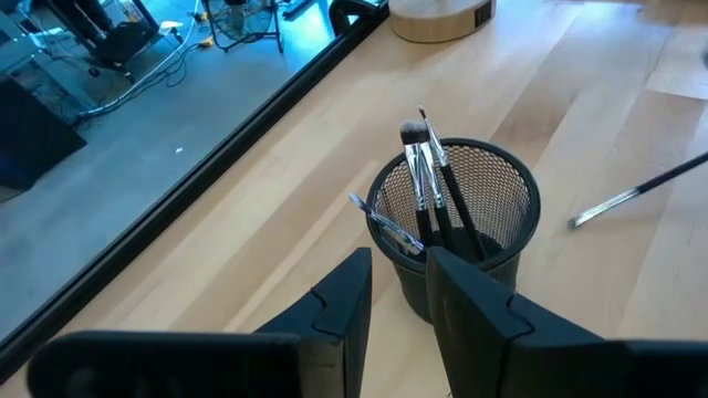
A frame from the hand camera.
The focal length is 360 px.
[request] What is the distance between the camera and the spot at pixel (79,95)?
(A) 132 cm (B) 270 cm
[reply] (B)
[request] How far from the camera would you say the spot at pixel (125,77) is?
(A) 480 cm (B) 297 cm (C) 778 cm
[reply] (B)
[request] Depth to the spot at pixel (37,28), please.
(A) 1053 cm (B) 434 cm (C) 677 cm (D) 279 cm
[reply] (D)
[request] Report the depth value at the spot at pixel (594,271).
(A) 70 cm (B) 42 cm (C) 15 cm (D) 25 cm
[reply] (D)
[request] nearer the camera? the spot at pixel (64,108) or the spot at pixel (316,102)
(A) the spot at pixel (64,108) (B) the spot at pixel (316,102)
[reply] (B)
